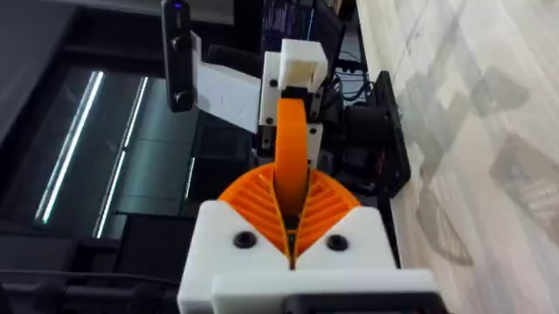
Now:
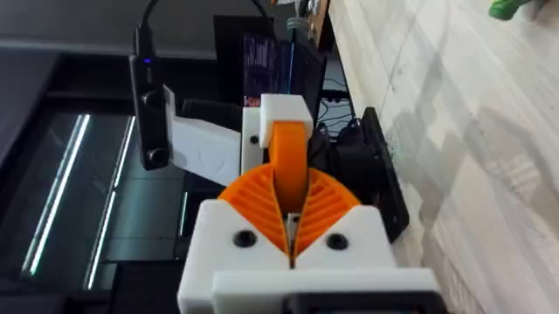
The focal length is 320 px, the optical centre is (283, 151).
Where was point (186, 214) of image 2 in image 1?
[192, 178]
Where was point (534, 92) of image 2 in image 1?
[539, 48]
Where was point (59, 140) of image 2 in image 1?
[73, 96]
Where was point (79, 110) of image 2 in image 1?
[94, 66]
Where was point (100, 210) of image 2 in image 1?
[110, 168]
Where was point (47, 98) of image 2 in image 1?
[63, 52]
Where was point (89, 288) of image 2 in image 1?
[99, 236]
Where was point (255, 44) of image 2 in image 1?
[274, 7]
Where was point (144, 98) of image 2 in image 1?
[173, 41]
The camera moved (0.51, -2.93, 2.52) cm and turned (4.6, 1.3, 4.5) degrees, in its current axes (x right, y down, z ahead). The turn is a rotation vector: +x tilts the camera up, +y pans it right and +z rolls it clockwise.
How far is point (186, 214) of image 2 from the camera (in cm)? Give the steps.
In image 1: (192, 178)
Lens distortion: small
With the camera's turn undone = (192, 178) rotated by (-4.6, -1.3, -4.5) degrees = (187, 212)
Disparity in y = 212 - 214 = -2 px, too small to triangulate
Estimated depth: about 289.1 cm
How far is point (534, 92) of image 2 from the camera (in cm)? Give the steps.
In image 1: (539, 48)
Lens distortion: small
With the camera's turn undone = (539, 48) rotated by (-4.6, -1.3, -4.5) degrees = (514, 59)
Disparity in y = 59 - 92 = -33 px
Pixels from centre = 59 - 151 = -92 px
Depth = (focal length * move down - pixels from centre * move ahead) / disparity = (320 * (-2.93) - (-92) * 2.52) / (-33) = (-937.6 - (-231.84)) / (-33) = -705.76 / (-33) = 21.4 cm
